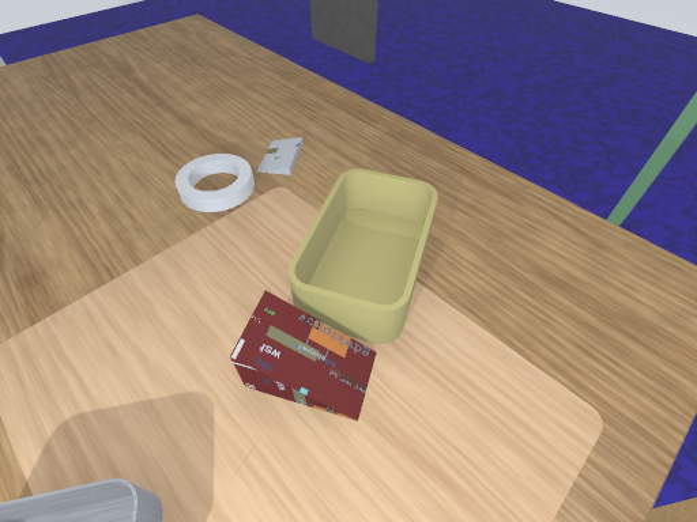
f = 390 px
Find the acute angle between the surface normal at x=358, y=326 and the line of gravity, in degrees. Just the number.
90
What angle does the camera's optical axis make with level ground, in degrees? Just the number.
50
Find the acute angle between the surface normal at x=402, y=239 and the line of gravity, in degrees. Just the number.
0
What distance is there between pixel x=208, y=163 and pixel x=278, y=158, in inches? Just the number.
4.3
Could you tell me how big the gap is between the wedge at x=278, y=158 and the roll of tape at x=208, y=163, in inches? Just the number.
0.4
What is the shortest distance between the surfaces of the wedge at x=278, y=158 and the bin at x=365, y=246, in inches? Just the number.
4.8
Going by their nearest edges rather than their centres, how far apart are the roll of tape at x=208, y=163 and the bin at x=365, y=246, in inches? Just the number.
5.7
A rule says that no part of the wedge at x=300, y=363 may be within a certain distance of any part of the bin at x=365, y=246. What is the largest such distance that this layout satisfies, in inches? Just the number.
0.4
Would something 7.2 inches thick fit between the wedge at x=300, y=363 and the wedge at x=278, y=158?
Yes
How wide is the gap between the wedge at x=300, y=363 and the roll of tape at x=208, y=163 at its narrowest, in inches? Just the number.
8.6
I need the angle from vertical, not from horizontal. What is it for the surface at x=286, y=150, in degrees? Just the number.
77
